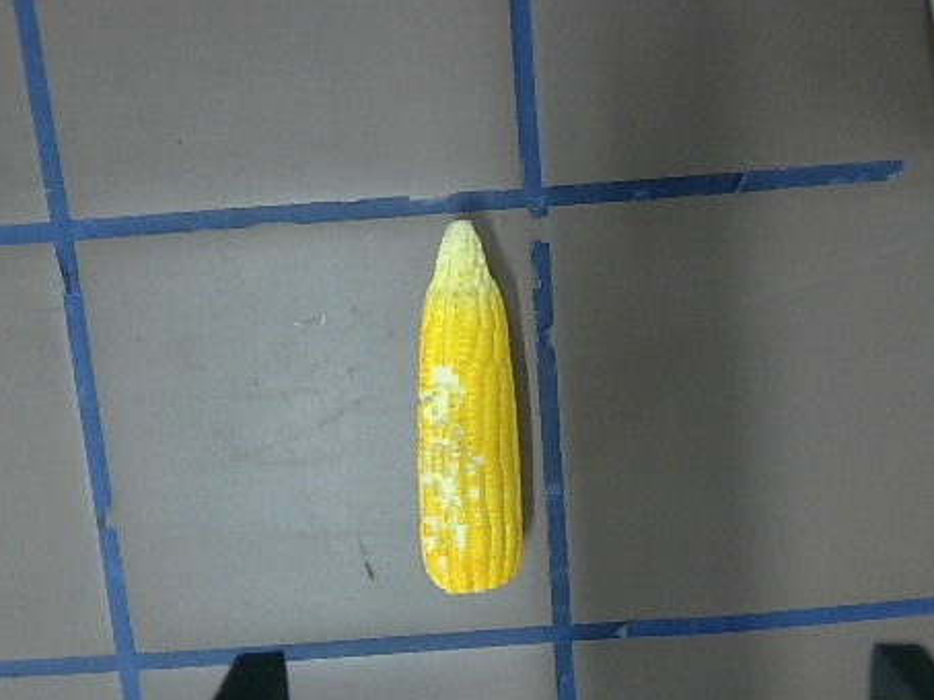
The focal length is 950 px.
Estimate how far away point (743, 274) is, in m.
0.490
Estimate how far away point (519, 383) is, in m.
0.502
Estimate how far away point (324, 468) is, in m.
0.511
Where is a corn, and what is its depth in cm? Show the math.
Pixel: (472, 511)
Opposite edges: (459, 221), (473, 591)
Apparent span = √((473 − 459)² + (591 − 221)²) = 370 px
True span ≈ 18.6 cm
Distance from the camera = focal length × true span / apparent span = 950 × 18.6 / 370 = 47.8 cm
